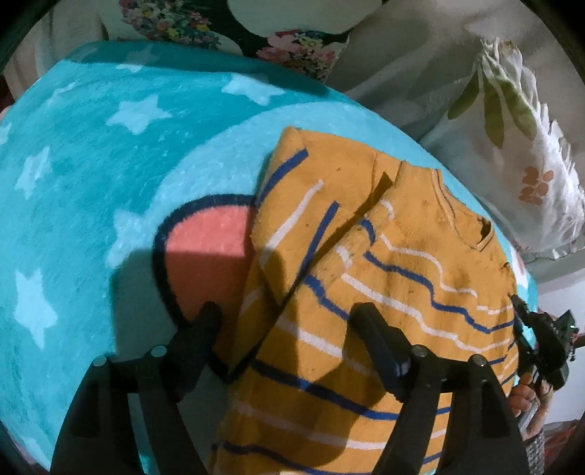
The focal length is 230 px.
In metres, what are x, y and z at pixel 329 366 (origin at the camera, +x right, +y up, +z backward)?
(0.017, -0.056, -0.089)

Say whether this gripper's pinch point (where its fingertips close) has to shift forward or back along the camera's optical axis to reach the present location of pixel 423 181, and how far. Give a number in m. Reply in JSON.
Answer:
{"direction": "forward", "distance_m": 0.039}

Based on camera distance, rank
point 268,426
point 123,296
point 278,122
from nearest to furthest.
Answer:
point 268,426 < point 123,296 < point 278,122

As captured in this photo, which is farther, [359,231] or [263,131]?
[263,131]

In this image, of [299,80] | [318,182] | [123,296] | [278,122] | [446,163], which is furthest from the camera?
[446,163]

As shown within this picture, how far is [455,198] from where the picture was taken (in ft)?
0.67

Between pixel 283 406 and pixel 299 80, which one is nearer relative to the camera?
pixel 283 406

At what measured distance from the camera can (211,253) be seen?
0.385ft

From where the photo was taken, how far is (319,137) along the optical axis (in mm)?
141

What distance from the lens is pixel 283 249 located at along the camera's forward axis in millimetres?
105

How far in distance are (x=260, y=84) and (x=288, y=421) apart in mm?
242

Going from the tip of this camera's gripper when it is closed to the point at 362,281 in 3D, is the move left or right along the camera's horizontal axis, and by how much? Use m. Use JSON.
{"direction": "right", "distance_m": 0.038}

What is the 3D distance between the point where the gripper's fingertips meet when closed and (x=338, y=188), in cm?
7.7

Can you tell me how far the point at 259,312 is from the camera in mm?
102

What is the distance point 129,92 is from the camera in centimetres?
12.2

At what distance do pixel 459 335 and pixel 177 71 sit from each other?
32.4 cm

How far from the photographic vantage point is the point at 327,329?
3.76 inches

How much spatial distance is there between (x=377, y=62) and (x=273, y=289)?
27.4 cm

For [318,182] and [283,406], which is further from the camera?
[318,182]

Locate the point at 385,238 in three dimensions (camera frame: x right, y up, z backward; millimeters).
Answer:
(59, 3, -131)

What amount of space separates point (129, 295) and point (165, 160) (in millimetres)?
86

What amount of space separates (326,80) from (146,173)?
0.25m

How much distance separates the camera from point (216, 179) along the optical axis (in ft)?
0.42

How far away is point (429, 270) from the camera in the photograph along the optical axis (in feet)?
0.41

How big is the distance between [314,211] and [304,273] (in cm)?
3.5

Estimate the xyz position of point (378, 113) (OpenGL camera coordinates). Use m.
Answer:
(0.121, 0.180, -0.254)

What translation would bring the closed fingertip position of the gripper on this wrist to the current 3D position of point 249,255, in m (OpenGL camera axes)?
(-0.023, 0.028, 0.006)
